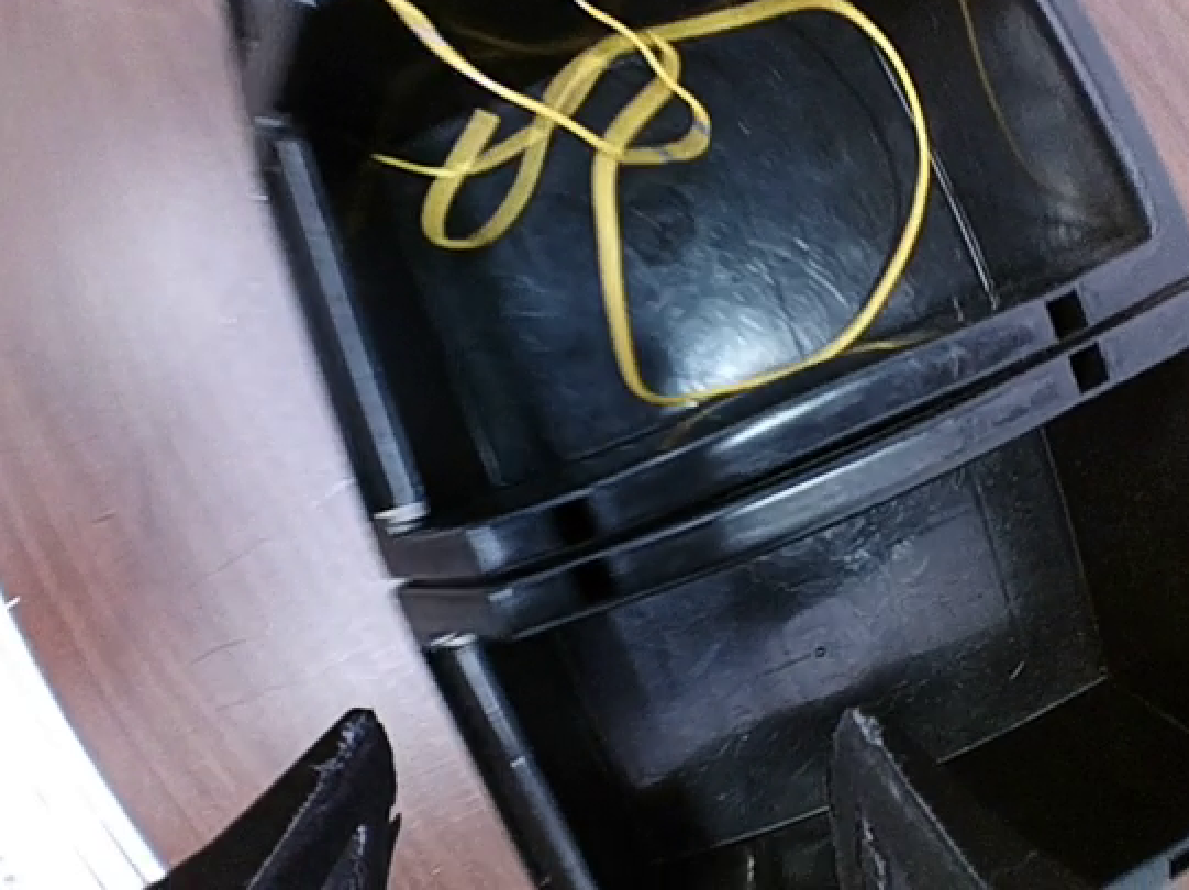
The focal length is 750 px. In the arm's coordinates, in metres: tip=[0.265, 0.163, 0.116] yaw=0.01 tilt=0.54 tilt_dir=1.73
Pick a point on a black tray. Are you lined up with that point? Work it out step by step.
Black tray: at (763, 464)
Spot straight below the gripper: (642, 608)
Offset right in the image ≈ 0.023 m
Offset up in the image ≈ 0.040 m
Image right, in the arm's axes = (cos(yaw), sin(yaw)) = (cos(0.01), sin(0.01)) = (1.000, 0.010)
Image up, in the arm's axes = (-sin(yaw), cos(yaw)) = (-0.010, 1.000)
Move = offset right × image right + offset up × image up = 0.023 × (1.000, 0.010) + 0.040 × (-0.010, 1.000) = (0.023, 0.040) m
New position = tip + move = (0.265, 0.163) + (0.023, 0.040) = (0.288, 0.203) m
Distance to move = √(0.023² + 0.040²) = 0.046 m
Lined up (within 0.02 m)? 0.046 ≥ 0.02, so no
